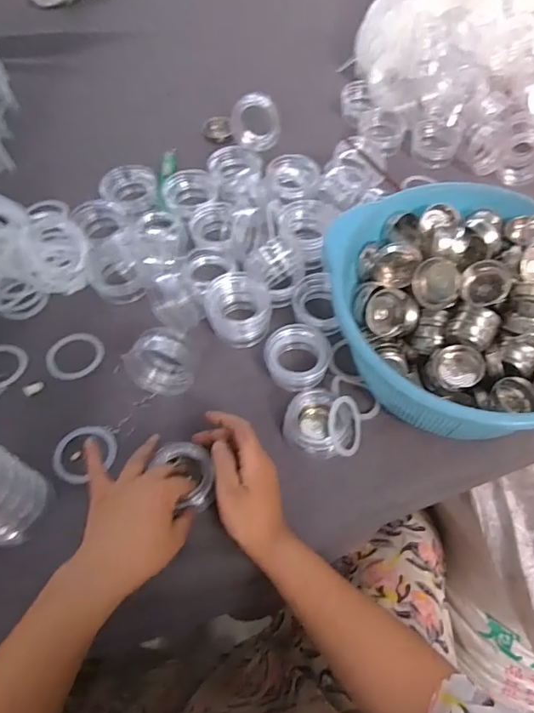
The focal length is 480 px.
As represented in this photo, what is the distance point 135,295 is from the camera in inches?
24.91

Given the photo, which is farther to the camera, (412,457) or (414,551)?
(414,551)

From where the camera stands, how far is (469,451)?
1.489 ft

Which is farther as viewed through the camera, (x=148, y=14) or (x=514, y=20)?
(x=148, y=14)

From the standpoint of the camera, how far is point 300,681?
448 millimetres

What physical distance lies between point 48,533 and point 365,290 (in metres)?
0.40

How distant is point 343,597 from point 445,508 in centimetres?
34.2

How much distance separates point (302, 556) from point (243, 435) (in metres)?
0.12

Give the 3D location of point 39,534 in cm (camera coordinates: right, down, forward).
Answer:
(-22.2, 18.4, 48.9)

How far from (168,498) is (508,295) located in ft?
1.15

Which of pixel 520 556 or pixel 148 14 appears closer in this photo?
pixel 520 556

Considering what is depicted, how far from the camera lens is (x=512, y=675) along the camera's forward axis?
0.66 metres

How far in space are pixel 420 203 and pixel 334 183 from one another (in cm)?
14.2

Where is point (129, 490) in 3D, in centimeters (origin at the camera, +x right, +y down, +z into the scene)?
(-10.9, 11.5, 39.7)

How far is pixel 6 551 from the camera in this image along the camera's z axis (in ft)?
1.57

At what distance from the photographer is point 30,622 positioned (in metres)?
0.32

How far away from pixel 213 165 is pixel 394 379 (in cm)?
43.6

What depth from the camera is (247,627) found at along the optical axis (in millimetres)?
1027

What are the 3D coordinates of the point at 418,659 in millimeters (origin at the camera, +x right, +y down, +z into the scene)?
(110, 220, 308)

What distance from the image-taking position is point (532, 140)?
67.4cm

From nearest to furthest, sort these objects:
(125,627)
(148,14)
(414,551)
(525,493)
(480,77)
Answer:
(525,493), (414,551), (125,627), (480,77), (148,14)

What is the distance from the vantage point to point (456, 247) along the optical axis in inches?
18.75

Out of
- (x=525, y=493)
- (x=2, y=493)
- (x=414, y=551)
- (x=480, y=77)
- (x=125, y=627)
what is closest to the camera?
(x=2, y=493)
